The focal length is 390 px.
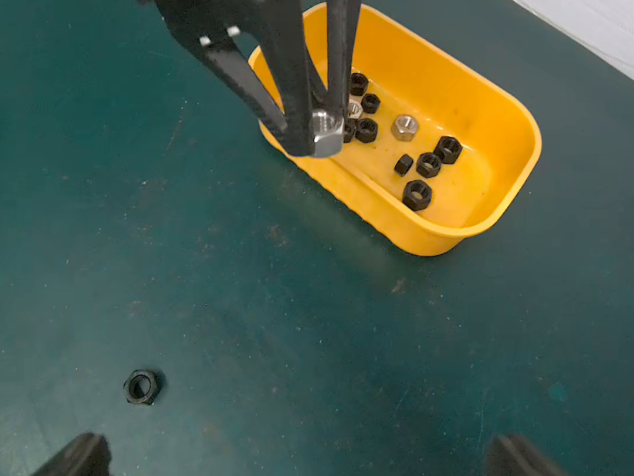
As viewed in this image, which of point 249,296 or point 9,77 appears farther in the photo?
point 9,77

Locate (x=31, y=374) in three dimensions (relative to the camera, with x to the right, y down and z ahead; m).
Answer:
(-0.206, 0.092, 0.272)

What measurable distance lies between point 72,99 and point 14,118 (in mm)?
56

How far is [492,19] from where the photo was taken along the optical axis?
1.778 ft

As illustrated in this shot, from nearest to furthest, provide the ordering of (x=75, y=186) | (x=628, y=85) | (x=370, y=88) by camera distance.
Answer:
(x=75, y=186) → (x=370, y=88) → (x=628, y=85)

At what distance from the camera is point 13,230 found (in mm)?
317

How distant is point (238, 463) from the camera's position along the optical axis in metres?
0.27

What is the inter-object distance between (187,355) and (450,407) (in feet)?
0.66

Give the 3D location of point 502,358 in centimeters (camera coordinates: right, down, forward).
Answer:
(14.8, 9.0, 33.0)

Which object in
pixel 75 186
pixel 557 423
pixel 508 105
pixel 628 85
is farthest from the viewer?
pixel 628 85

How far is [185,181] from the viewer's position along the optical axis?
1.189ft

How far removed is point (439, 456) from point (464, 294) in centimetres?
12.4

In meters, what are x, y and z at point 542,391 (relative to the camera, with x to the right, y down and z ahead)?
(0.176, 0.112, 0.323)

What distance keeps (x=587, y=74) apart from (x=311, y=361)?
487mm

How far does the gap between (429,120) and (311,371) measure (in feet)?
0.91

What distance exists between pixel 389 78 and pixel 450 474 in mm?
349

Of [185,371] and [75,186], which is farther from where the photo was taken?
[75,186]

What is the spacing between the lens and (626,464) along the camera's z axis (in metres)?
0.31

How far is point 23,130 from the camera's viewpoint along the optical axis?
0.36 metres

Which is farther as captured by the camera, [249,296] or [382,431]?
[249,296]

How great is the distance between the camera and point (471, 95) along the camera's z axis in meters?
0.40

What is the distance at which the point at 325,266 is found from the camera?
34.5 centimetres

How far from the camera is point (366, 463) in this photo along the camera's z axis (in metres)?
0.28
